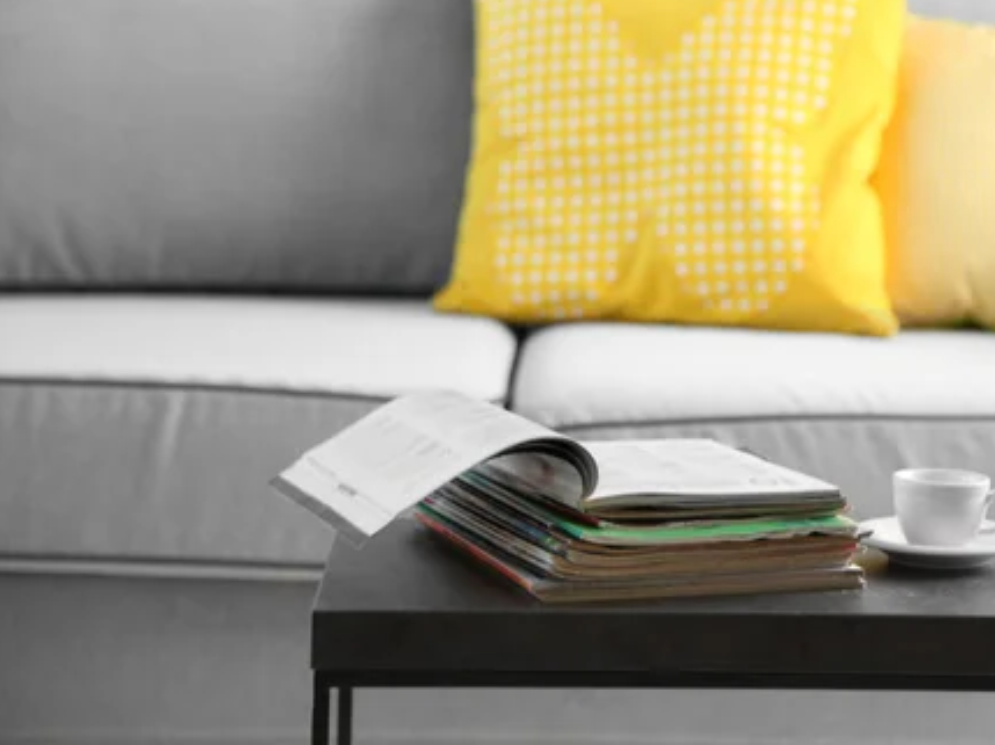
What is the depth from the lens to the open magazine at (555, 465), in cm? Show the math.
Opposite edges: (276, 486), (779, 465)
Real span across the view ≈ 34.0 cm
Span in the image = √((779 - 276)² + (486 - 465)²) = 503 px
Focal length ≈ 3350 px
Depth = focal length · real span / span in the image = 3350 · 34.0 / 503 = 226.4 cm
